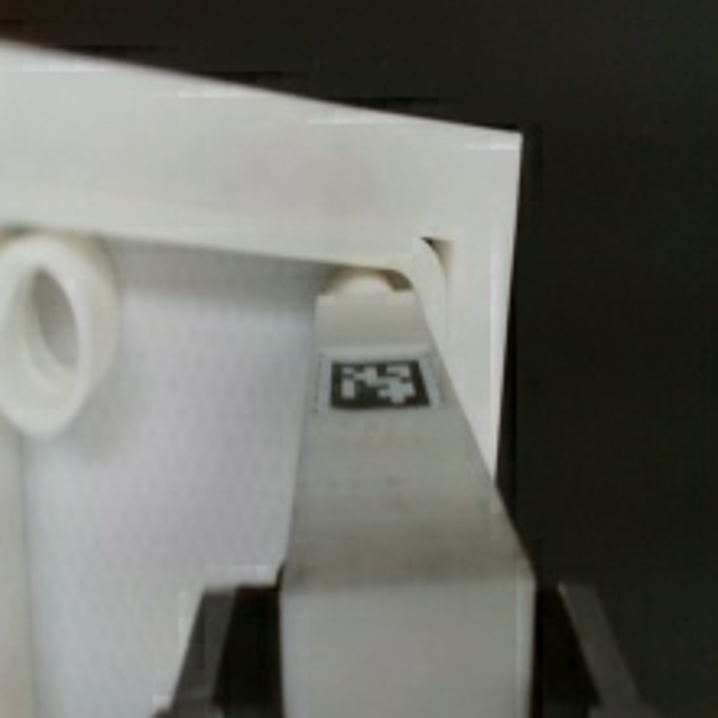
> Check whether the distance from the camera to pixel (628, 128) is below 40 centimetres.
Yes
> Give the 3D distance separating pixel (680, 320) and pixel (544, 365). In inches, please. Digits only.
2.3
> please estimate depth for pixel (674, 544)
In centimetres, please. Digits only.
22.1
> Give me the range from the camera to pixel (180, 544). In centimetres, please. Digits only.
20.2
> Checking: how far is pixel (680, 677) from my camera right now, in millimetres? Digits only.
232
